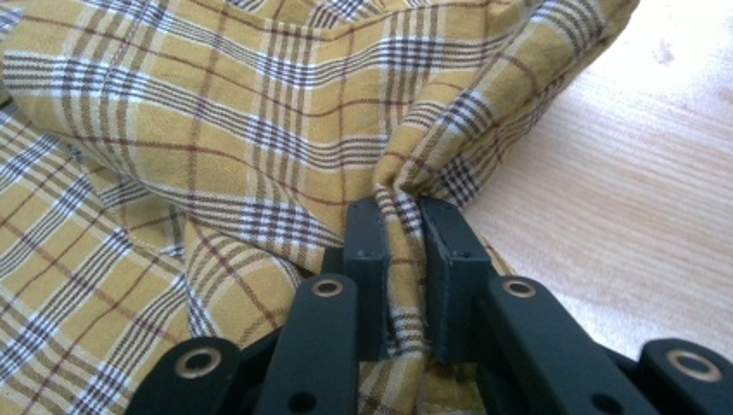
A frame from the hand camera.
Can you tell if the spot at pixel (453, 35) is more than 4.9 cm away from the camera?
yes
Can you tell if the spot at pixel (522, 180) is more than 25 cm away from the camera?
no
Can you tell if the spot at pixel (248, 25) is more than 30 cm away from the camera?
no
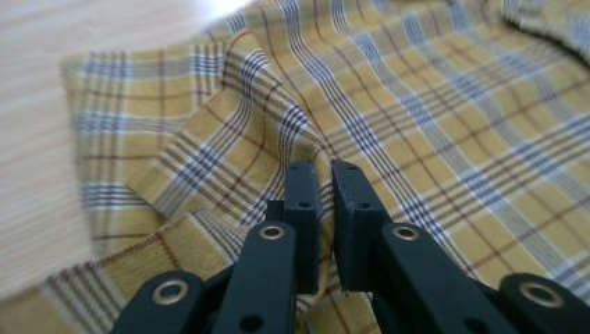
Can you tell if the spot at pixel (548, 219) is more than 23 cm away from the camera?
no
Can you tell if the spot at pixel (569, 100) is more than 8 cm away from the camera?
yes
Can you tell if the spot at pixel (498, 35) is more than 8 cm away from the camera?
yes
